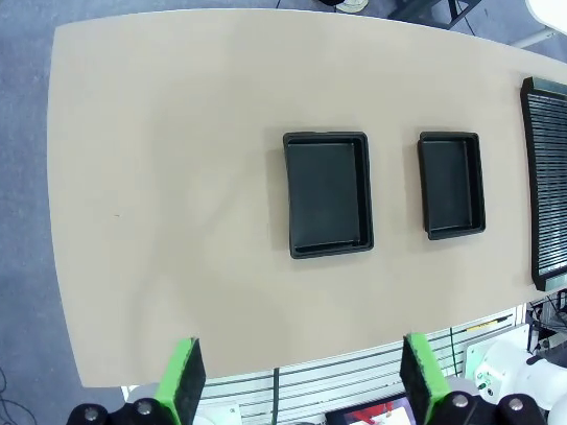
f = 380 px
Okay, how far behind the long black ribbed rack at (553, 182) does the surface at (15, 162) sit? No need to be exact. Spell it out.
fifty-three centimetres
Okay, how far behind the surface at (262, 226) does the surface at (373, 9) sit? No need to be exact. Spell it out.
ninety-eight centimetres
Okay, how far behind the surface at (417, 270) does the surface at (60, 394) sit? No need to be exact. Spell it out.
sixty-six centimetres
